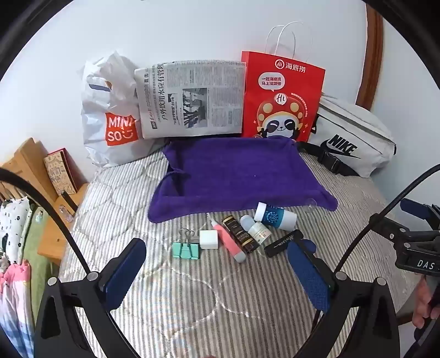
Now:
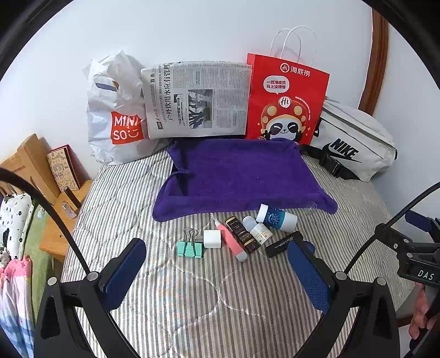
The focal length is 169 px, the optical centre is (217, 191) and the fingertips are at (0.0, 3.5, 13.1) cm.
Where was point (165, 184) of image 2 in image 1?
[160, 184]
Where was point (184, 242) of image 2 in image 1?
[180, 243]
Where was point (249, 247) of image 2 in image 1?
[247, 248]
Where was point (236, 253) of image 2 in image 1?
[233, 254]
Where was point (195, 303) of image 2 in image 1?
[192, 306]
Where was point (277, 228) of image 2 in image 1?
[276, 227]
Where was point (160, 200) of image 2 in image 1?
[155, 200]
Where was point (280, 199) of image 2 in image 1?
[279, 197]
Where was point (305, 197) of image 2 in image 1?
[304, 194]
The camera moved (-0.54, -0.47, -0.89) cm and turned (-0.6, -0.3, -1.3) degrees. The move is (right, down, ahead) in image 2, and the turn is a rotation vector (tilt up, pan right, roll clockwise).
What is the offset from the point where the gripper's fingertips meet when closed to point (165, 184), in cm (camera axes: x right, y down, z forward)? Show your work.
In image 1: (160, 184)
Lens distortion: small
Corrected for the turn = (160, 184) rotated by (0.6, 0.3, 1.3) degrees = (161, 181)
Shift in x = 161 − 165 = -4 px, too small to triangulate
Depth ≈ 32.6 cm
Right of the camera ≈ -10.3 cm
Down from the camera ≈ -1.4 cm
From the fingertips = (right, down, depth) − fingertips = (-10.3, -1.4, 32.6) − (0.0, 3.5, 13.1) = (-10.3, -4.9, 19.5) cm
Would the fingertips close on that exact spot? no
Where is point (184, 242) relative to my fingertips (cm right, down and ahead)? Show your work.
In image 1: (180, 243)
Lens distortion: small
Corrected for the turn = (180, 243) rotated by (0.6, 0.3, 1.3) degrees = (180, 240)
Shift in x = 180 − 184 = -4 px, too small to triangulate
Depth ≈ 27.2 cm
Right of the camera ≈ -5.5 cm
Down from the camera ≈ 8.6 cm
From the fingertips = (right, down, depth) − fingertips = (-5.5, 8.6, 27.2) − (0.0, 3.5, 13.1) = (-5.5, 5.1, 14.1) cm
Would the fingertips close on that exact spot? no
